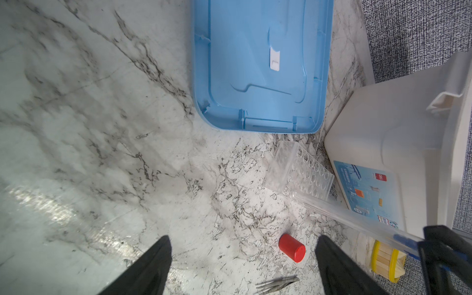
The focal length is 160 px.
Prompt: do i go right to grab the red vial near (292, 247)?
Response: yep

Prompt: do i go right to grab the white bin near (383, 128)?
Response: yep

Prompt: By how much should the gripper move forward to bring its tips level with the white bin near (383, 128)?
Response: around 18.9cm

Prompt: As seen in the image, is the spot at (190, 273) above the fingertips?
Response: nope

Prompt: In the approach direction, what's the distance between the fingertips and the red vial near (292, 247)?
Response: around 11.5cm

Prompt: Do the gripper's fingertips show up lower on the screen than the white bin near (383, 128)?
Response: yep

